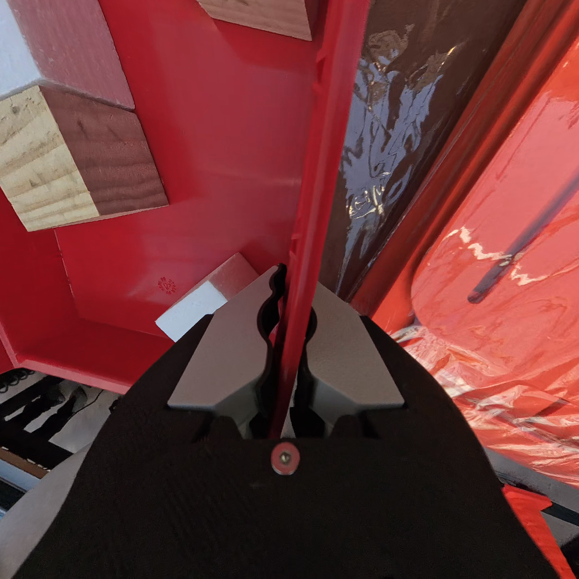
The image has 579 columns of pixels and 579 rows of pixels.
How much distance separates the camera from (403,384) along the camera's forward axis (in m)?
0.069

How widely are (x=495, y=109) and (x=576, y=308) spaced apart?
0.101m

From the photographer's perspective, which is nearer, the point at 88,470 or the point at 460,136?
the point at 88,470

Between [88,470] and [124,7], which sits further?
[124,7]

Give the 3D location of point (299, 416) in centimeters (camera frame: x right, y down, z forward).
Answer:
(0.5, 6.4, 12.3)

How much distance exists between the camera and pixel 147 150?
0.143 m

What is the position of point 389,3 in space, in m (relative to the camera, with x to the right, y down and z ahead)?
(0.054, -0.156, 0.132)

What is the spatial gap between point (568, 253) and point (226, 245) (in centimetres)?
17.7

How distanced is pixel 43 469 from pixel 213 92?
62.39 inches

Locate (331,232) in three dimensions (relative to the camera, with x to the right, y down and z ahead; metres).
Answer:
(0.032, -0.044, 0.188)

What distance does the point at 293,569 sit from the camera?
37 mm

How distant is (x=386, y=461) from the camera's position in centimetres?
5.0

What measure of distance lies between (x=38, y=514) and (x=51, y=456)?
1.305 m

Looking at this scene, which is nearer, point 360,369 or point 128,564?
point 128,564

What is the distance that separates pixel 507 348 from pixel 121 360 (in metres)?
0.256

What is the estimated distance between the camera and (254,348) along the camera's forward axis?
0.265ft

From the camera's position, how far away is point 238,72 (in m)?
0.120

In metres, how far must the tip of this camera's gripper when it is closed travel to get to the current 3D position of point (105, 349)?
0.164

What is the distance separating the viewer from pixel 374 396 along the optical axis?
6.6 centimetres

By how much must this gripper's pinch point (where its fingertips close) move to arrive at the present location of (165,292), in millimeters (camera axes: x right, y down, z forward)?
(-95, 16, 36)

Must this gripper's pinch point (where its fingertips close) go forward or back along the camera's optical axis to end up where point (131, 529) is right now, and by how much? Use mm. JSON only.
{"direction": "back", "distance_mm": 112}

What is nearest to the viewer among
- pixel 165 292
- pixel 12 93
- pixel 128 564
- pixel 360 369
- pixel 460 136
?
pixel 128 564

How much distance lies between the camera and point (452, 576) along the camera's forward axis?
1.45 inches

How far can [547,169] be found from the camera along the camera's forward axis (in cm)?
10.1

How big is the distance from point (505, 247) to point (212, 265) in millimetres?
167

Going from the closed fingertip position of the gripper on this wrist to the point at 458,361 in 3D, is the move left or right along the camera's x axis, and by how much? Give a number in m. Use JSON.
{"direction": "right", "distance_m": 0.102}

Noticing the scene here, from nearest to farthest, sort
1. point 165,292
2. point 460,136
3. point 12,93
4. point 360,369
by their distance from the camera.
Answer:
point 360,369, point 12,93, point 460,136, point 165,292
